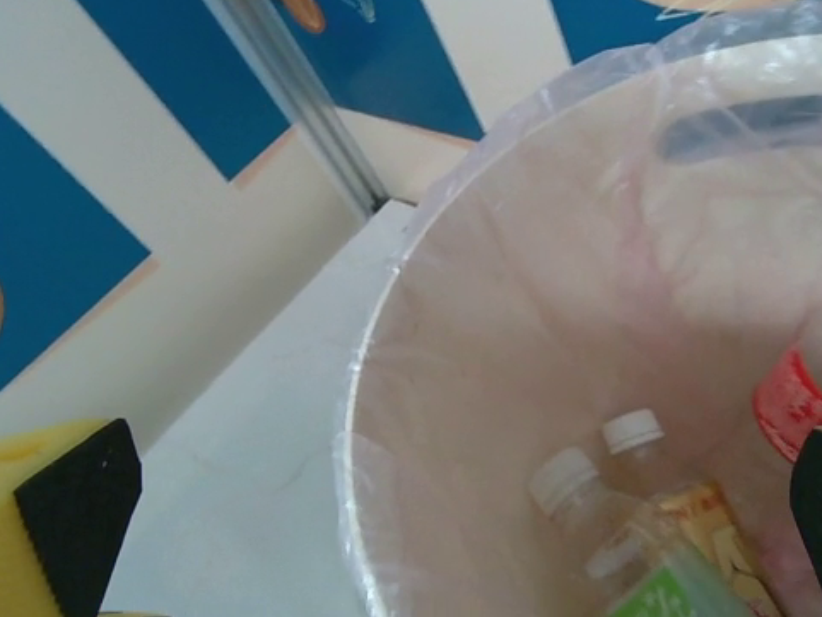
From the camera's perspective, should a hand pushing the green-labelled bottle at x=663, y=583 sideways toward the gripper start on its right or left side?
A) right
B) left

A

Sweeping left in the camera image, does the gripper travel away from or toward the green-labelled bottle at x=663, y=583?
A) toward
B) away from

B

